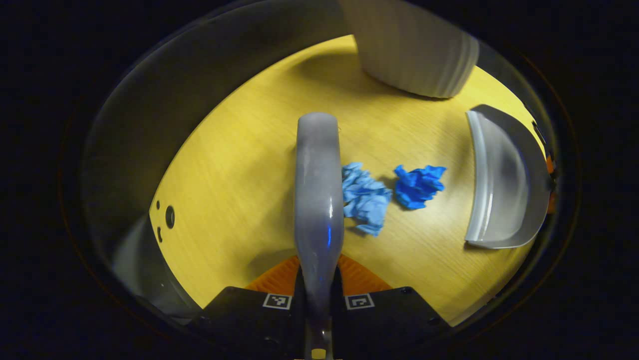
If you measured straight from the spot at column 217, row 107 to the spot at column 243, row 117 with a ruler, what would you get, in millimeters? Don't use digits. Answer: one hundred fourteen millimetres
How far is the spot at column 210, row 197 to the spot at column 201, row 100, in millimeters? Don't use digits. Answer: two hundred thirteen millimetres
the depth at the spot at column 350, row 220, in millimeters? Don't use digits. Answer: one hundred forty millimetres
camera to the spot at column 201, row 100 distance pls
Give it in millimeters. Don't use digits. Answer: two hundred three millimetres
For the log: distance between the spot at column 350, row 220 and the spot at column 376, row 214, in millimeters? Don't use digits. Answer: twenty-seven millimetres
What depth does the camera see the spot at column 217, row 107 at, in millimeters? Don't use digits. Answer: two hundred forty-nine millimetres
For this image, determine the depth of the spot at column 243, row 117. Give it in millimeters. Don't use digits. Answer: two hundred fourteen millimetres
What's the z-distance of the spot at column 376, row 214 from the camera, in millimeters? Don't use digits. Answer: one hundred twenty-one millimetres
